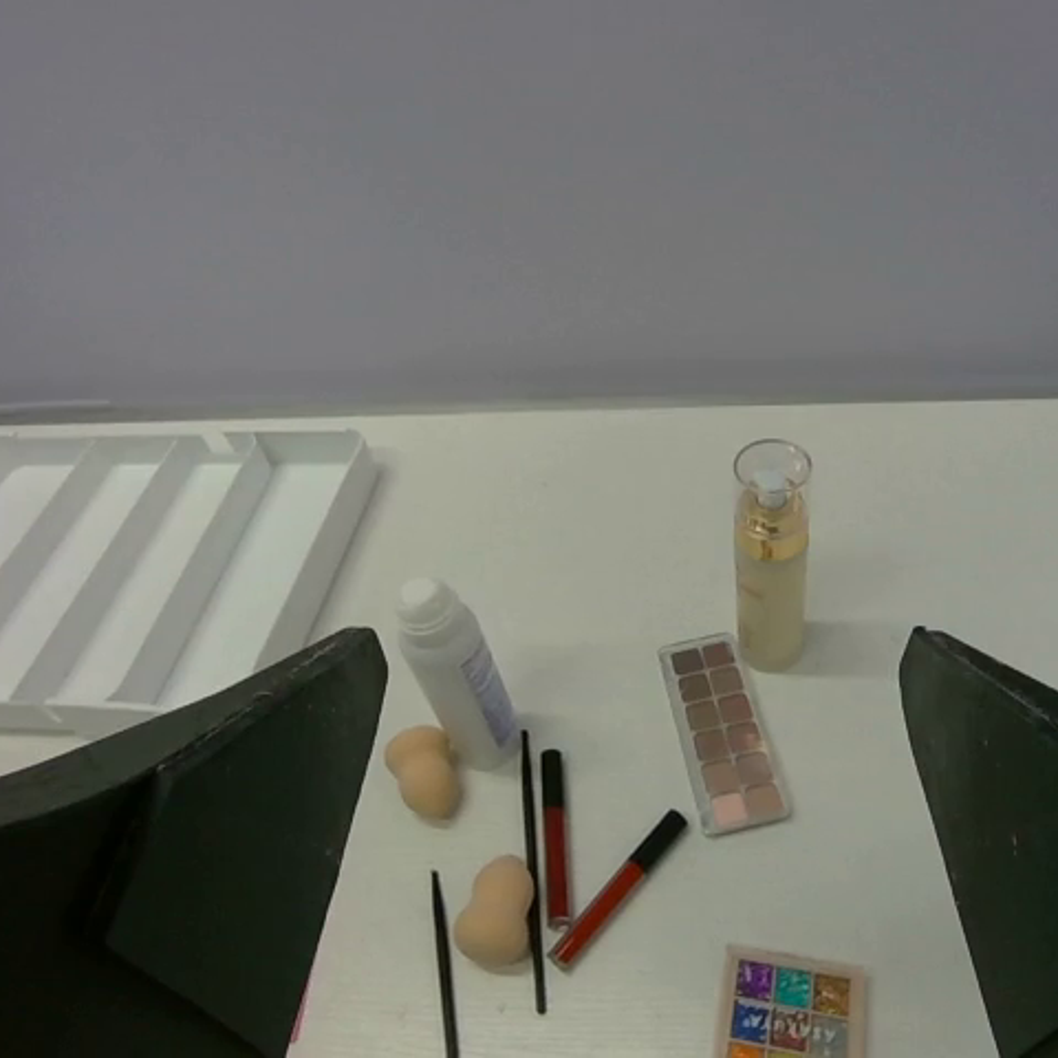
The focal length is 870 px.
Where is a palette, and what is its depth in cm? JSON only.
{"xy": [739, 792], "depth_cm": 50.4}
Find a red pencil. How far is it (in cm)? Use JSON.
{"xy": [671, 827], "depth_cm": 48.6}
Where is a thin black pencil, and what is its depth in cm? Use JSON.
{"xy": [439, 915], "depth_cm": 47.4}
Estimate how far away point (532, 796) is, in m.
0.516
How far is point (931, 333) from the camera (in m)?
0.711
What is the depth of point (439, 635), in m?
0.439
